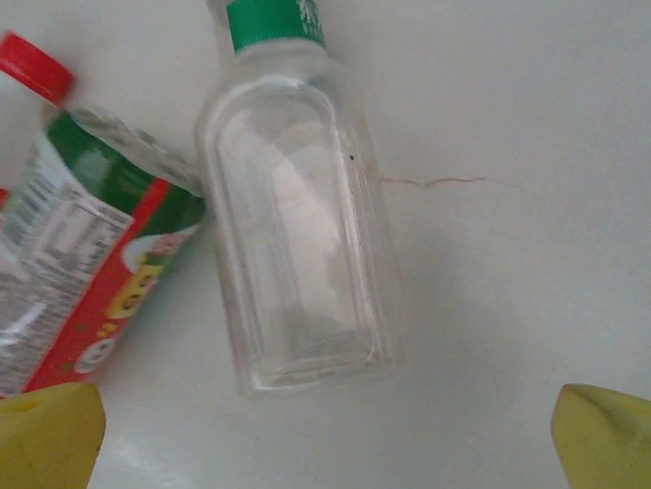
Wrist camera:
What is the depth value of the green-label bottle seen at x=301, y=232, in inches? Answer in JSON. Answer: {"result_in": 5.3}
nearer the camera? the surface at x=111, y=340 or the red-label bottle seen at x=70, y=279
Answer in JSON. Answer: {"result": "red-label bottle seen at x=70, y=279"}
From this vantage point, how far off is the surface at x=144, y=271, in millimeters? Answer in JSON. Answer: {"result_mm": 165}
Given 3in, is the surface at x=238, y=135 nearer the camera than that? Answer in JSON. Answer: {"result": false}
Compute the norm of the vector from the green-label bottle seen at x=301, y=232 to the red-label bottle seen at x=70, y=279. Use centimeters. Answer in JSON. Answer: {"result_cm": 8.1}
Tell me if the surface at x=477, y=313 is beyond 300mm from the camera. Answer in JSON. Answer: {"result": false}
